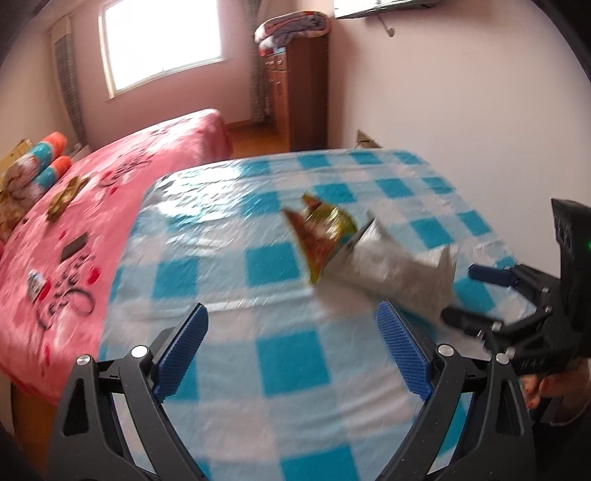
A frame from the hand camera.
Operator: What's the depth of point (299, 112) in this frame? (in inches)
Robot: 56.2 in.
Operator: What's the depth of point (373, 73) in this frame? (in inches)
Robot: 31.7 in.
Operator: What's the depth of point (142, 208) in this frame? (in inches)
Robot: 12.7 in.
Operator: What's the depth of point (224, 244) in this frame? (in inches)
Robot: 10.5 in.
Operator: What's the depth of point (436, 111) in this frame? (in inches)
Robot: 22.3 in.
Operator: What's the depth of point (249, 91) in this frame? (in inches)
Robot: 81.6 in.
